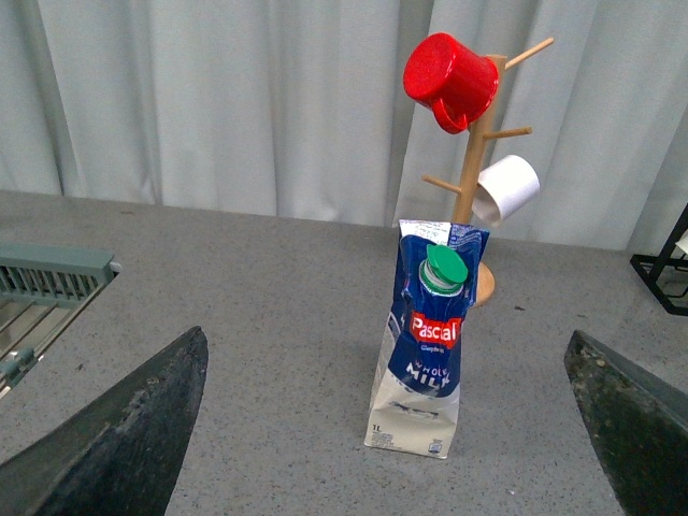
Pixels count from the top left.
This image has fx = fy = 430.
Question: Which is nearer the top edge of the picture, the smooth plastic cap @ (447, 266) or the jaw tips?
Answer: the smooth plastic cap @ (447, 266)

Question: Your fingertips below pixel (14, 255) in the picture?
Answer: yes

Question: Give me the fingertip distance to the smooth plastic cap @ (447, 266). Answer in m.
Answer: 0.192 m

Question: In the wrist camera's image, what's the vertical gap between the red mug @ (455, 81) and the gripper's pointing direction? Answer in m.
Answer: 0.016 m up

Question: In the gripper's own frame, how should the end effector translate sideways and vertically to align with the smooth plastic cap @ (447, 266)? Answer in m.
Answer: 0.059 m right and 0.076 m down

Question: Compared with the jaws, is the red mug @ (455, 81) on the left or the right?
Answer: right

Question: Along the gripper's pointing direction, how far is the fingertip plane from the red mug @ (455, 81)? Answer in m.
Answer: 0.351 m

